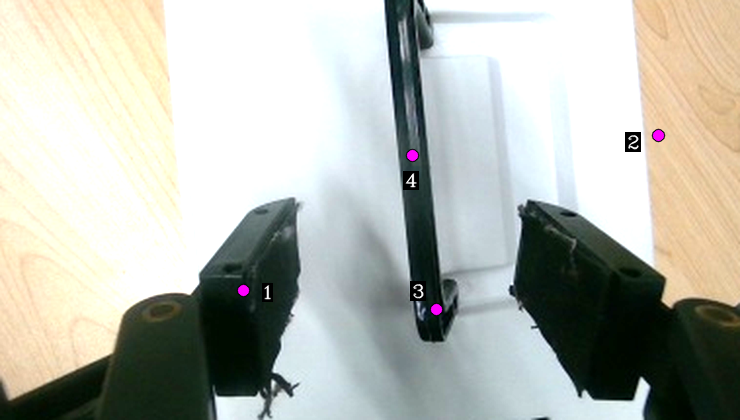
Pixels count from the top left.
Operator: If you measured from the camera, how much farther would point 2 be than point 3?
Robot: Around 3.5 in, I think.
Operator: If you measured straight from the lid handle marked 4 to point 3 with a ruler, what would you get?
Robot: roughly 1.6 in
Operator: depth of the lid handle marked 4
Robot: Somewhere near 4.4 in.
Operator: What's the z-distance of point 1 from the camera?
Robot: 2.8 in from the camera.
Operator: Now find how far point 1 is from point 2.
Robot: approx 8.3 in
